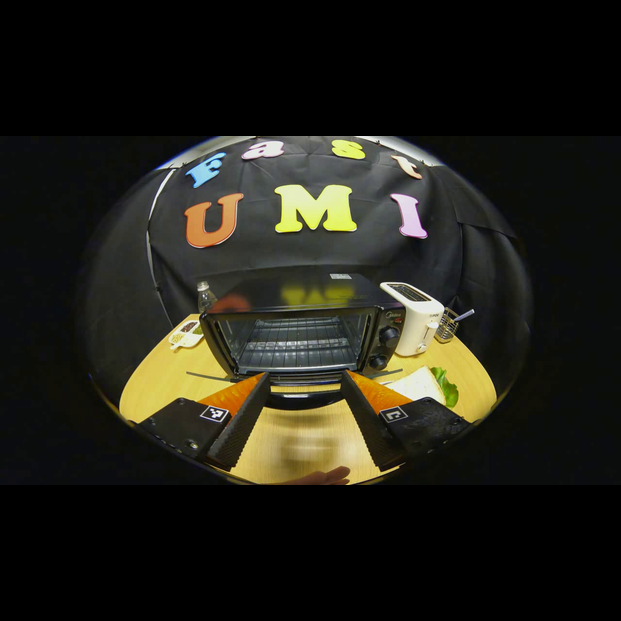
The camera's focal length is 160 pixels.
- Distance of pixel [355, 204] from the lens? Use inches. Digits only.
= 18.9
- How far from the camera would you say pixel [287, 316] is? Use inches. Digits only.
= 7.9
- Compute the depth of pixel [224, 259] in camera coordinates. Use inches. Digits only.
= 21.8
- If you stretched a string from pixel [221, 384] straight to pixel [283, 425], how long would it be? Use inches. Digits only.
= 6.8
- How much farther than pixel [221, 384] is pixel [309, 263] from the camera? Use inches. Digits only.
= 12.7
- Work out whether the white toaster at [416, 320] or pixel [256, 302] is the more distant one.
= white toaster at [416, 320]
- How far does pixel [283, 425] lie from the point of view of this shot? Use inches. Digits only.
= 7.8
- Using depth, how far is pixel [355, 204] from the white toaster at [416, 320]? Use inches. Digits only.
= 23.0
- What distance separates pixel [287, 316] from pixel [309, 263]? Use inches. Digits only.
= 18.1
